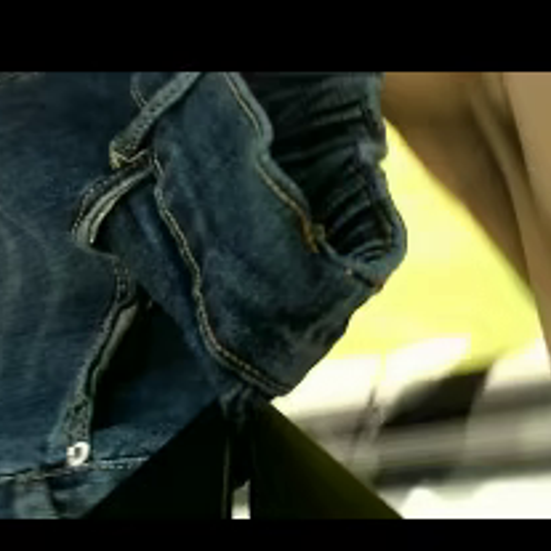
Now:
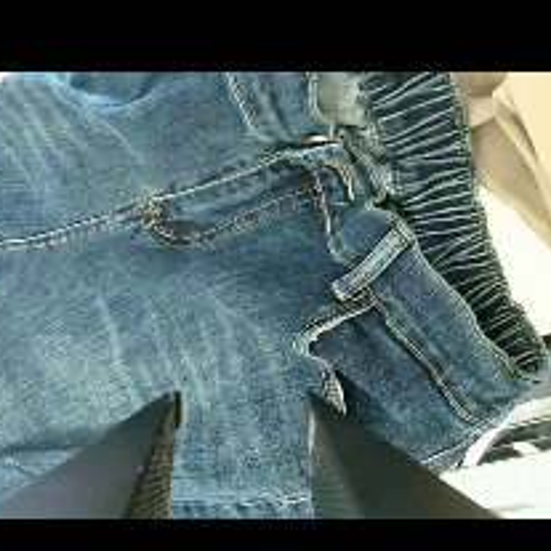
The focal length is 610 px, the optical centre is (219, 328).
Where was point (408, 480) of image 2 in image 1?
on the gripper
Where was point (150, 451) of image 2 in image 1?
on the gripper
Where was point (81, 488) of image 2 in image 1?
on the gripper
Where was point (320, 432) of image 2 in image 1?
on the gripper
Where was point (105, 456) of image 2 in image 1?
on the gripper
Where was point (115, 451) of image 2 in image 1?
on the gripper
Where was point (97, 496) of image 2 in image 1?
on the gripper
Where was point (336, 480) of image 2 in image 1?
on the gripper
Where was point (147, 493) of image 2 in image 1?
on the gripper
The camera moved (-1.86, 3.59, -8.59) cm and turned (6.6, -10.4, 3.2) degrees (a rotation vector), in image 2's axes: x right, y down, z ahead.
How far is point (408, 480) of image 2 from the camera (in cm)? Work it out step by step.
In image 1: it moves with the camera, so can't triangulate
Estimated depth: about 11.2 cm
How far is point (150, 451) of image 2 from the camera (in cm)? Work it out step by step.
In image 1: it moves with the camera, so can't triangulate
Estimated depth: about 13.1 cm
